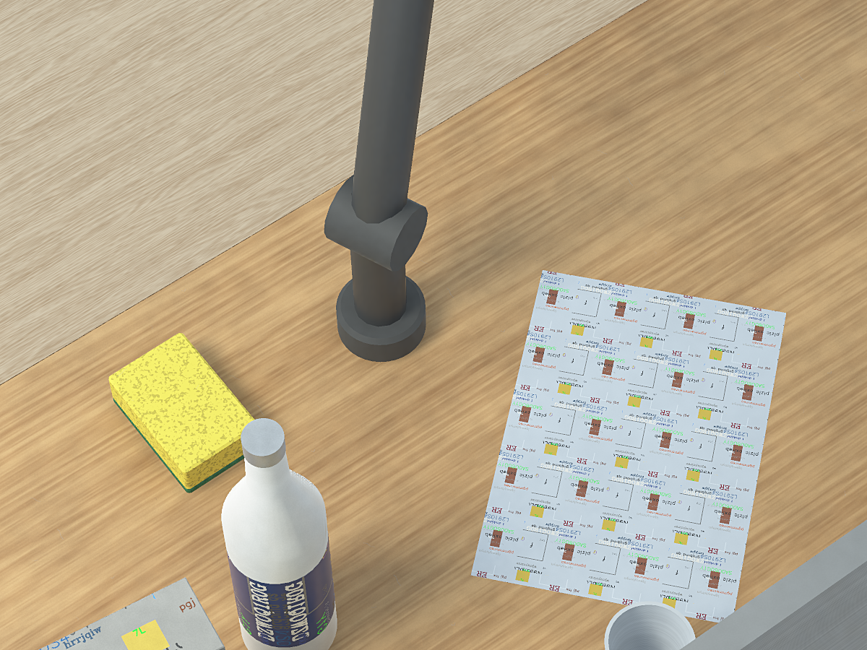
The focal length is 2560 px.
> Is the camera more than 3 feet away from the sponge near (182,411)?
yes
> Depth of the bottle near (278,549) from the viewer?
The depth is 6.0 feet.
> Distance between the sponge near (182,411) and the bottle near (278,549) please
They're about 0.9 feet apart.
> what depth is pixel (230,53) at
It's about 10.6 feet away.
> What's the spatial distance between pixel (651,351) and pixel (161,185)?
Roughly 3.7 feet in a straight line.
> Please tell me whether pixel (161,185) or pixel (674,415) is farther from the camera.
Pixel (161,185) lies farther out.
